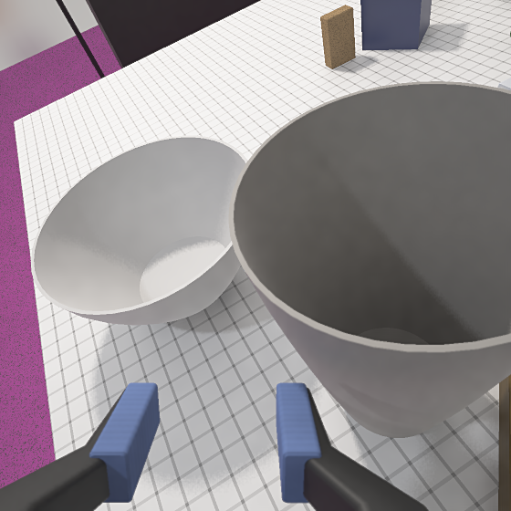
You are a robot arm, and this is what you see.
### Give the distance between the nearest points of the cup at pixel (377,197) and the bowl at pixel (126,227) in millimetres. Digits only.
46

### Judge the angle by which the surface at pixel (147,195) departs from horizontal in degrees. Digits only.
62

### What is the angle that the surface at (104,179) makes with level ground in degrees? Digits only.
76

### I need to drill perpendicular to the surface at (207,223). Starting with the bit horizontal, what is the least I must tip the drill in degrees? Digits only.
35

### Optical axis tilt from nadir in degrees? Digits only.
41

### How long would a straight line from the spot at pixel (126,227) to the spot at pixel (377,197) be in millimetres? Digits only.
208

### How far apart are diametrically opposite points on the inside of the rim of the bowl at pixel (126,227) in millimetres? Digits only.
144

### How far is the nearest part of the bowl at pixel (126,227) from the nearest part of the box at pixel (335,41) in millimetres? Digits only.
230

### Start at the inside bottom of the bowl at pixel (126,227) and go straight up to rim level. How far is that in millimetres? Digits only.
71

